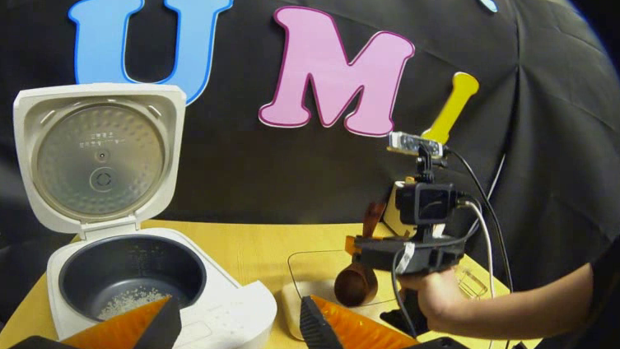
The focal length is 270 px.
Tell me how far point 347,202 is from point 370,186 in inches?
3.53

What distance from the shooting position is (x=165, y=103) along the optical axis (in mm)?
316

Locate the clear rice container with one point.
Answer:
[310,267]

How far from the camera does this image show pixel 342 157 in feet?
2.251

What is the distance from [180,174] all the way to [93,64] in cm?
35.7

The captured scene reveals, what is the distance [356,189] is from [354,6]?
1.813 ft

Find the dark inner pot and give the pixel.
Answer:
[132,276]

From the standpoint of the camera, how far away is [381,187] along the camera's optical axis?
80.1cm

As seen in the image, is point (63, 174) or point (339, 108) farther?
point (339, 108)

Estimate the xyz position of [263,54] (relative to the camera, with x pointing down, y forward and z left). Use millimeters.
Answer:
(-275, 477, 80)

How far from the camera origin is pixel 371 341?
0.304ft

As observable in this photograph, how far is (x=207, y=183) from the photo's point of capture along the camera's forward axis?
606 millimetres

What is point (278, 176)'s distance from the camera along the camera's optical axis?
0.657 metres

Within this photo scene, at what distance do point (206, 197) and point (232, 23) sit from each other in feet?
1.554

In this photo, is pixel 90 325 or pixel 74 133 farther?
pixel 74 133

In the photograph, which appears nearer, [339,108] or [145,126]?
[145,126]

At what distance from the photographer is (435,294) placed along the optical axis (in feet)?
0.801

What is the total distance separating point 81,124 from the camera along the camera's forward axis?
231 millimetres

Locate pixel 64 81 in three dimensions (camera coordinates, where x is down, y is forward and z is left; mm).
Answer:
(-234, 329, 475)
